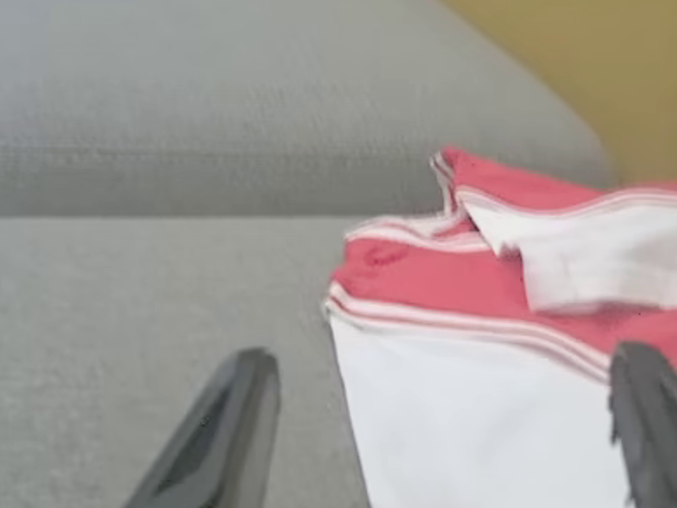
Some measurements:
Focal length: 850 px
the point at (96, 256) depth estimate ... 13.6 inches.
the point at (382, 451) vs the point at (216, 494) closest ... The point at (216, 494).
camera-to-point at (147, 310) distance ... 12.1 inches.
